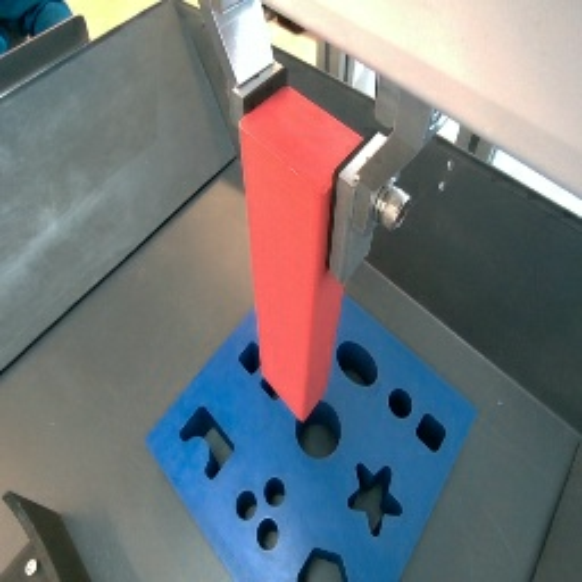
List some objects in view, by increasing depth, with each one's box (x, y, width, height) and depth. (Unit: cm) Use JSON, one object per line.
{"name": "black metal bracket", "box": [0, 491, 91, 91], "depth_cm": 29.6}
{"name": "blue board with holes", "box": [148, 298, 327, 284], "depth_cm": 30.7}

